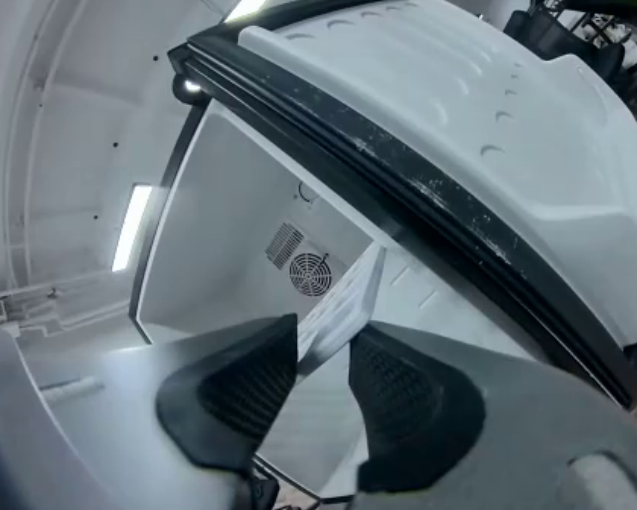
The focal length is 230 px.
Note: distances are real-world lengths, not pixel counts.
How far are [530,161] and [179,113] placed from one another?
2992mm

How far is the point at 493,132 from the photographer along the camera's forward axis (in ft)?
0.403

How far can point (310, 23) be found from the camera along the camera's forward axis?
0.468ft

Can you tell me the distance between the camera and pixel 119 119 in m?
1.572

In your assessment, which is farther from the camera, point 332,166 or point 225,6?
point 225,6

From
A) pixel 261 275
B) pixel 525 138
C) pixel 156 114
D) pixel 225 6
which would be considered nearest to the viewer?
pixel 525 138

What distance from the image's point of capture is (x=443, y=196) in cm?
8.8

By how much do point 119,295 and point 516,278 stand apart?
378.4cm

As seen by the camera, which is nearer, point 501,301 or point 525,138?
point 501,301

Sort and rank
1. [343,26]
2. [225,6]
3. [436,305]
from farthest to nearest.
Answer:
1. [225,6]
2. [436,305]
3. [343,26]

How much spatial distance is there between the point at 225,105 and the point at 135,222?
2.530 m

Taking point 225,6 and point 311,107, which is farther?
point 225,6

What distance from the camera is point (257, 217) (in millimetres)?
369

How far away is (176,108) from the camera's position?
6.471 ft

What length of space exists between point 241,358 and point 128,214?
2502 millimetres

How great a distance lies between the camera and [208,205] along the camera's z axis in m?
0.260

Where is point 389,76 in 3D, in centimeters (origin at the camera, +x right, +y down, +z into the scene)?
(5.2, -12.7, 13.0)

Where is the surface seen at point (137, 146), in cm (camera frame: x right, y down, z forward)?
(-200.9, -109.1, 193.3)

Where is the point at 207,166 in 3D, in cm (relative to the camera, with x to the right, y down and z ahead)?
(-11.7, -8.9, 21.2)

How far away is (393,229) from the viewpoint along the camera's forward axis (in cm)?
10.7

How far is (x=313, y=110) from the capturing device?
96 mm

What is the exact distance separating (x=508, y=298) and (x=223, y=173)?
27.0 centimetres

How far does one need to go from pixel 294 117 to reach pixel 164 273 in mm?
297
